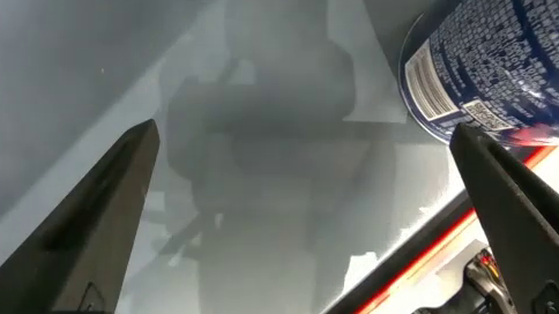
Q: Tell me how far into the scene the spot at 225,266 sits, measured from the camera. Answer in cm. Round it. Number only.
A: 17
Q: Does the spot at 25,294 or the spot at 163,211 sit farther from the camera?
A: spot at 163,211
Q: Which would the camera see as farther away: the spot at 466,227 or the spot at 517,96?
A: spot at 466,227
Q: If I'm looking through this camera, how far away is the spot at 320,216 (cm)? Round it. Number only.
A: 16
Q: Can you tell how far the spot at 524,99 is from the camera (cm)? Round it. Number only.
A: 9
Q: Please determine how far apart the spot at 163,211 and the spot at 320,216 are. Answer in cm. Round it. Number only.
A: 7
